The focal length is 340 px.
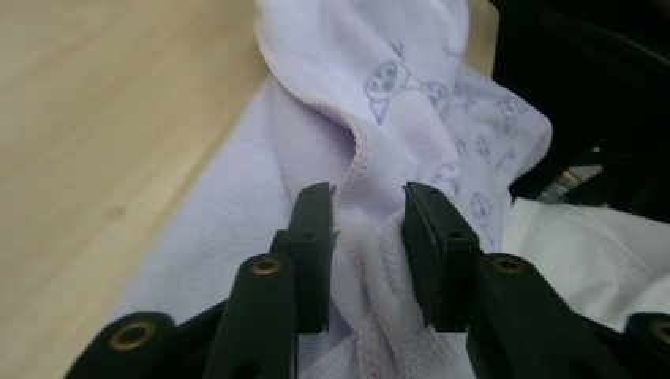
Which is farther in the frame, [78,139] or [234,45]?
[234,45]

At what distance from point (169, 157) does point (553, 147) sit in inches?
16.65

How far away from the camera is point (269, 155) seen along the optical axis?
0.561ft

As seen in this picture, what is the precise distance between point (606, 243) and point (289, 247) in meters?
0.296

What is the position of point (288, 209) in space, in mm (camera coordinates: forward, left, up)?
(160, 22, -9)

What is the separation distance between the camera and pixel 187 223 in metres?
0.142

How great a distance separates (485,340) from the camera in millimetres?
68

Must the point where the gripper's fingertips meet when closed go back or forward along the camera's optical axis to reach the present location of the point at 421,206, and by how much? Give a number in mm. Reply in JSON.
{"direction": "back", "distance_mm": 21}

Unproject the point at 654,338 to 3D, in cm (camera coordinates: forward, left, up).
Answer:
(5.8, -5.4, -2.5)

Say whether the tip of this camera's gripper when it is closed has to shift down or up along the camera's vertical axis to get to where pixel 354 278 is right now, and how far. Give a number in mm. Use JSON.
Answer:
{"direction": "down", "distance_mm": 22}

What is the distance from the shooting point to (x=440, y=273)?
7.7 centimetres

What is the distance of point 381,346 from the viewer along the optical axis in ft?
0.333

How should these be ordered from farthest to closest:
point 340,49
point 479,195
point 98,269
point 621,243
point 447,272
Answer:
1. point 621,243
2. point 479,195
3. point 340,49
4. point 98,269
5. point 447,272

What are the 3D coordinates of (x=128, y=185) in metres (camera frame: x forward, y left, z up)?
(0.142, 0.086, 0.002)

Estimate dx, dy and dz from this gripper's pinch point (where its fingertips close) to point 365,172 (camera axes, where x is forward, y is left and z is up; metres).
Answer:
(0.013, -0.002, 0.014)

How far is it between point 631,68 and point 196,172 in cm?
35.0

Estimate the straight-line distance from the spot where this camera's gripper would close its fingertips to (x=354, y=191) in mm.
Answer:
18

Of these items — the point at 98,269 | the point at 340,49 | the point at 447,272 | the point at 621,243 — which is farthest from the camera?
the point at 621,243

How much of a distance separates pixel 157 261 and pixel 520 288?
0.123 m

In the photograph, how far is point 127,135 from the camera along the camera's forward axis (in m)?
0.153

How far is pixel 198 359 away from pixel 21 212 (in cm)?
11.0

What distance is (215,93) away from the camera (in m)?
0.183

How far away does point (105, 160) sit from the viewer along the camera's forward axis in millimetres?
144

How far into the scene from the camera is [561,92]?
1.207 feet

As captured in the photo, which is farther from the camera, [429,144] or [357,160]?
[429,144]

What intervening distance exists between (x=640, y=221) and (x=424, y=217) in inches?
12.59

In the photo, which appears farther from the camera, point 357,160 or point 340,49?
point 340,49
